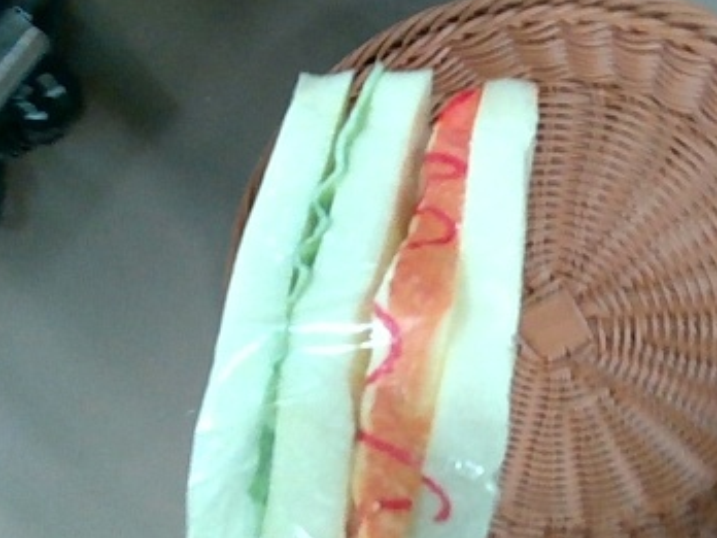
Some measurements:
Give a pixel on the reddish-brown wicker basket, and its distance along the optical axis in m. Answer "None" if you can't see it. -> (709,324), 0.337 meters
